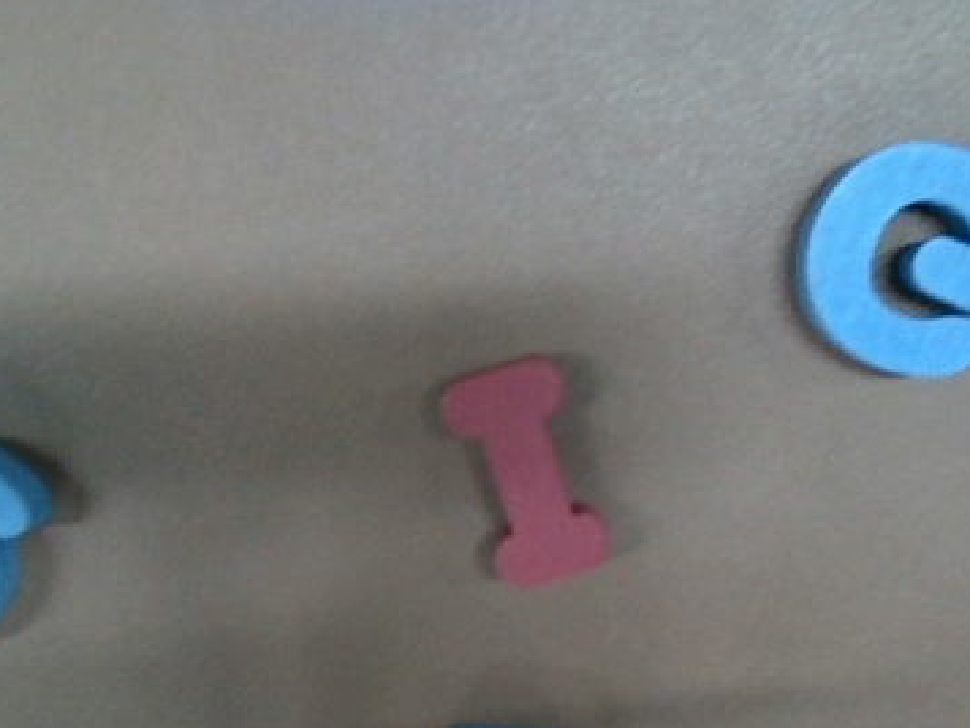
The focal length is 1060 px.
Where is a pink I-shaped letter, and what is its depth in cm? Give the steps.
Location: (501, 406)
Endpoints: (493, 366), (556, 580)
Span in the image = √((556 − 493)² + (580 − 366)²) = 223 px
Real span ≈ 3.2 cm
Distance = focal length × real span / span in the image = 1060 × 3.2 / 223 = 15.2 cm
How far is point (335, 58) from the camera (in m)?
0.141
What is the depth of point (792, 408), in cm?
15.3
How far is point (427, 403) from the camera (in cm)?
15.1
